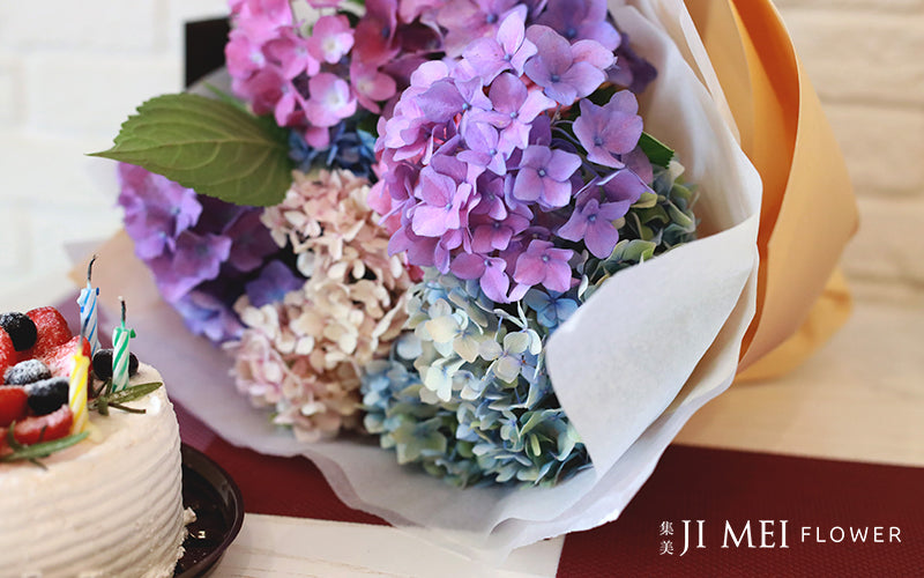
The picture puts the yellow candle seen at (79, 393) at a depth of 432 millimetres.
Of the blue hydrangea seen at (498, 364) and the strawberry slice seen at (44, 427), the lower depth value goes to the strawberry slice.
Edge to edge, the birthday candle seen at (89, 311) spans 6 millimetres.
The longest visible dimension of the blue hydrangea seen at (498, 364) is 157 millimetres.
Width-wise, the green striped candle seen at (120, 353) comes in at 5 millimetres.
